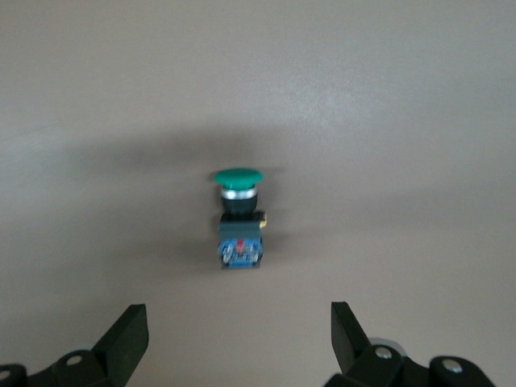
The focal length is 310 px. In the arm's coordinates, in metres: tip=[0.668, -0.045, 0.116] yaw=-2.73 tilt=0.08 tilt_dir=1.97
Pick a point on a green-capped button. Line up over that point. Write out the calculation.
Green-capped button: pixel (239, 179)
Going straight down, the gripper lands at: (245, 245)
Error right in the image ≈ -0.003 m
Error up in the image ≈ 0.055 m
Image right, in the arm's axes = (cos(yaw), sin(yaw)) = (cos(-2.73), sin(-2.73)) = (-0.916, -0.400)
Image up, in the arm's axes = (-sin(yaw), cos(yaw)) = (0.400, -0.916)
Move = error right × image right + error up × image up = -0.003 × (-0.916, -0.400) + 0.055 × (0.400, -0.916) = (0.025, -0.049) m
New position = tip + move = (0.668, -0.045) + (0.025, -0.049) = (0.693, -0.094) m
Distance to move = √(0.025² + (-0.049)²) = 0.055 m
Lined up to begin with (within 0.02 m)? 0.055 ≥ 0.02, so no
